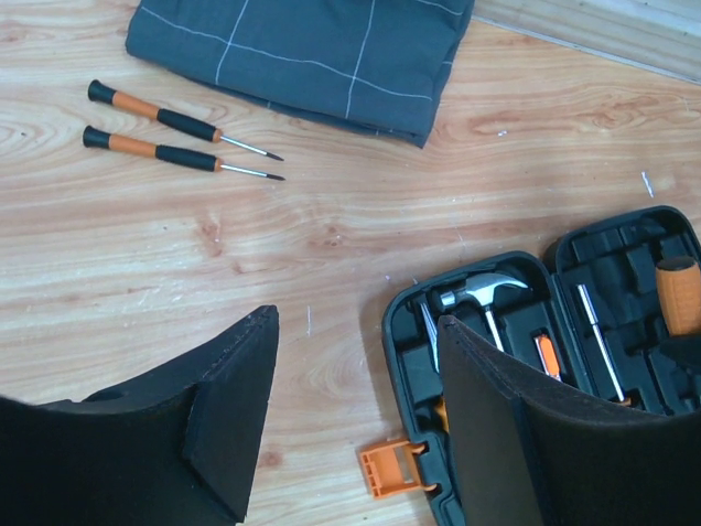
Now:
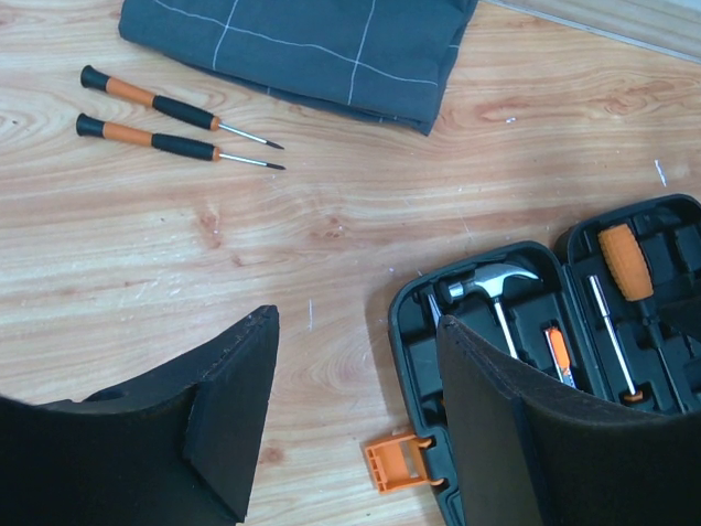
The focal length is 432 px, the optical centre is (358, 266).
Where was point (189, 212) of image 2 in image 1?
[190, 221]
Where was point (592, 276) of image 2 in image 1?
[580, 285]
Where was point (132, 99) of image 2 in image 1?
[137, 112]
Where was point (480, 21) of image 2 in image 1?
[472, 39]
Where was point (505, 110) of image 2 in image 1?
[497, 124]
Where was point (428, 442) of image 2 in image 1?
[421, 448]
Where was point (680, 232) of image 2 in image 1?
[665, 242]
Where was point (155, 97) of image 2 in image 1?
[160, 110]
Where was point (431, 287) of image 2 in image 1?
[424, 296]
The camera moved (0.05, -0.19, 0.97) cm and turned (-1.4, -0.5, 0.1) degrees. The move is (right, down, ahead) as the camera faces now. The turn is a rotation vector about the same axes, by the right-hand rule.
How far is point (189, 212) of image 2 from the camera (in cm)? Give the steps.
In image 1: (190, 221)
Lens distortion: small
Without the rotation = (190, 221) rotated by (1.4, 0.5, -0.1) degrees = (194, 211)
Shift in x = 194 - 189 = 5 px, too small to triangulate
Depth ≈ 31.1 cm
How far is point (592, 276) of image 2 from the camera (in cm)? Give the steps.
In image 1: (580, 285)
Lens distortion: small
Without the rotation = (580, 285) rotated by (1.4, 0.5, -0.1) degrees = (585, 274)
Shift in x = 585 - 592 = -7 px, too small to triangulate
Depth ≈ 34.2 cm
